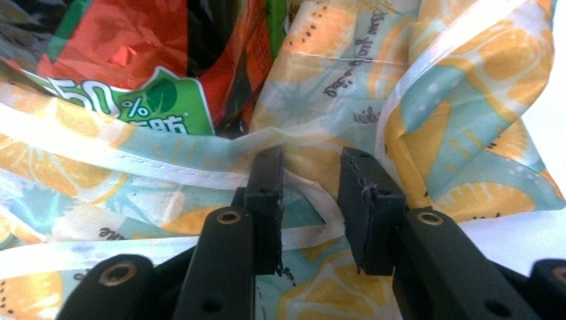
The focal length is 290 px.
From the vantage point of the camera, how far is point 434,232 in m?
0.065

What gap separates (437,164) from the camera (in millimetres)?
85

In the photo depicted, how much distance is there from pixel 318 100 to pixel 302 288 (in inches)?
2.56

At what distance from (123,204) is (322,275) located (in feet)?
0.234

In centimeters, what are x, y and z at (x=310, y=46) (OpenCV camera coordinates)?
(0.9, -3.8, 9.8)

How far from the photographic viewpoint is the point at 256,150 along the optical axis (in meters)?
0.103

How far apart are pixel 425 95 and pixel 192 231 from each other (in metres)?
0.084

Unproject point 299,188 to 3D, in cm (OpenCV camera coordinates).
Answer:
(0.6, 1.0, 10.3)

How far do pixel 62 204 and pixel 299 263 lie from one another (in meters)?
0.083

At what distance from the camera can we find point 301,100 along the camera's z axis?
0.334 ft

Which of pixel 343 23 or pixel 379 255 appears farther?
pixel 343 23

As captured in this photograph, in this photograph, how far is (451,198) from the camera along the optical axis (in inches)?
3.38

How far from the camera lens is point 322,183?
0.105 meters

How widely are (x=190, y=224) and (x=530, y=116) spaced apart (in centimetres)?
15.6

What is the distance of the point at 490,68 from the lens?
0.077 metres

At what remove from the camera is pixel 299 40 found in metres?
0.098

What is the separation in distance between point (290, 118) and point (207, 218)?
0.160 ft

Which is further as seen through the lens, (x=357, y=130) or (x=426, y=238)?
(x=357, y=130)

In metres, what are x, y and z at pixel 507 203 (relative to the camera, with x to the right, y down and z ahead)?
(0.064, 0.012, 0.082)

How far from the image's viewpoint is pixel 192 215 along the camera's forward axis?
3.93 inches
